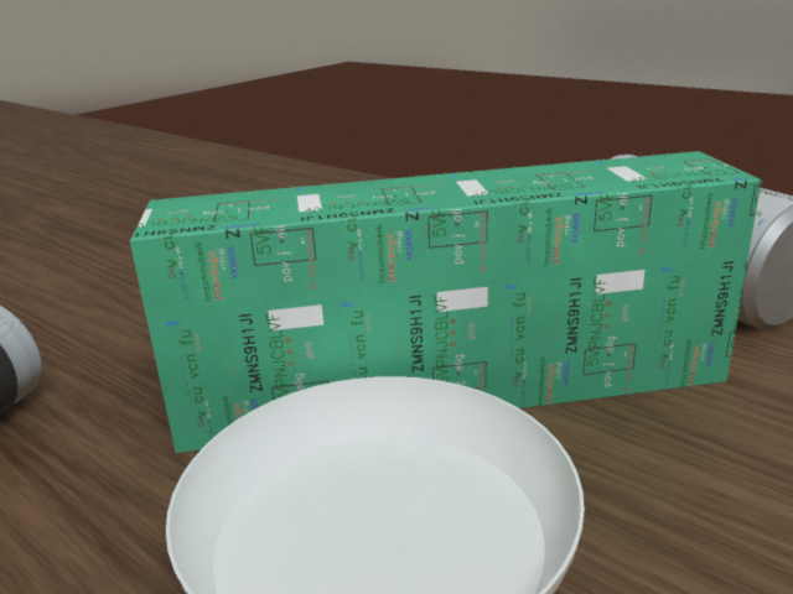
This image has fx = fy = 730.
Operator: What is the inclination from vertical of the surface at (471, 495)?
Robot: ~90°
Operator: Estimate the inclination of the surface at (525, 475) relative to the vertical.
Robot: ~35°
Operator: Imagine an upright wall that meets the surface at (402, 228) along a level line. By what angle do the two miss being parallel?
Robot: ~0°
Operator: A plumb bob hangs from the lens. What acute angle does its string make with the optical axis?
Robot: ~65°
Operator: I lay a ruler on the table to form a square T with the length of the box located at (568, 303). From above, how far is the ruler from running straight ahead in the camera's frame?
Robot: ~9°
